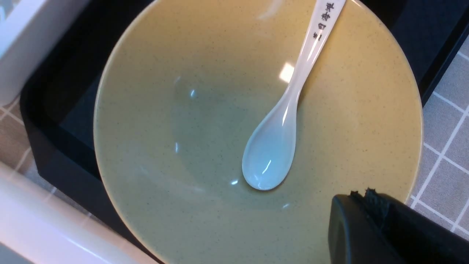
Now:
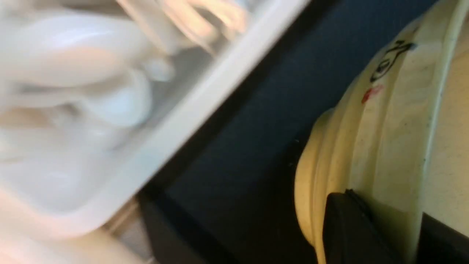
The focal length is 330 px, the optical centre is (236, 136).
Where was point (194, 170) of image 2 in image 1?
[82, 102]
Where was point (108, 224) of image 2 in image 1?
[11, 160]
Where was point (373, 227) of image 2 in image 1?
on the gripper
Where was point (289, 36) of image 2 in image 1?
out of view
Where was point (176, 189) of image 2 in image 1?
[67, 121]
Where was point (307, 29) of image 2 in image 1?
out of view
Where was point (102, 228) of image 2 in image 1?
[6, 164]
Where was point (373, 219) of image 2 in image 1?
on the gripper
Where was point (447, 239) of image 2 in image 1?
on the gripper
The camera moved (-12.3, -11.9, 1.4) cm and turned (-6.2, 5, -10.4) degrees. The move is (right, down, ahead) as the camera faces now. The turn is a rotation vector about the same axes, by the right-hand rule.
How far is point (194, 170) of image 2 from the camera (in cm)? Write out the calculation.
In image 1: (82, 102)
Lens distortion: small
Corrected for the turn = (82, 102) rotated by (6.2, -5, 10.4) degrees = (54, 31)
Shift in x = 54 − 194 = -140 px
Pixels from centre = 54 − 236 = -182 px
Depth = (focal length × move right − pixels from centre × move ahead) / shift = (330 × (-12.3) − (-182) × 1.4) / (-140) = (-4059 − (-254.8)) / (-140) = -3804.2 / (-140) = 27.2 cm
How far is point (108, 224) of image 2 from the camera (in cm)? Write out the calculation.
In image 1: (11, 160)
Lens distortion: small
Corrected for the turn = (11, 160) rotated by (6.2, -5, 10.4) degrees = (-32, 78)
Shift in y = 78 − 224 = -146 px
Pixels from centre = 78 − 136 = -58 px
Depth = (focal length × move down − pixels from centre × move ahead) / shift = (330 × (-11.9) − (-58) × 1.4) / (-146) = (-3927 − (-81.2)) / (-146) = -3845.8 / (-146) = 26.3 cm
